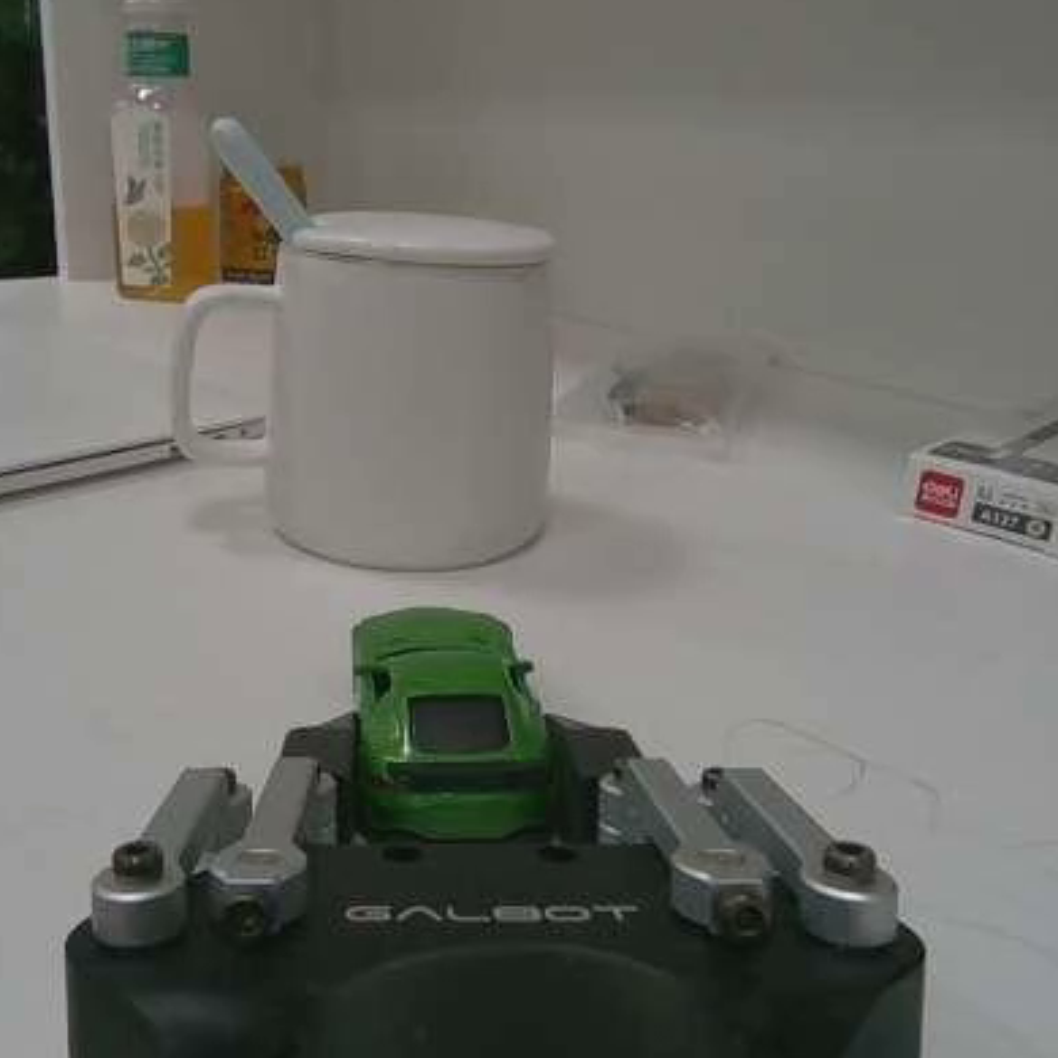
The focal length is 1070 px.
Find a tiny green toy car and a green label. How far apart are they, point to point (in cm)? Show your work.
Tiny green toy car: pixel (454, 731), depth: about 19.6 cm
Green label: pixel (153, 52), depth: about 69.2 cm
Difference across the image: about 38.1 cm
Depth difference = 69.2 - 19.6 = 49.6 cm
Straight-line distance = sqrt(difference across the image^2 + depth difference^2) = sqrt(38.1^2 + 49.6^2) = 62.5 cm
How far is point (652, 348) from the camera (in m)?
0.633
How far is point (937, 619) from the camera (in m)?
0.298
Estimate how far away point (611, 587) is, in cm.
31.3
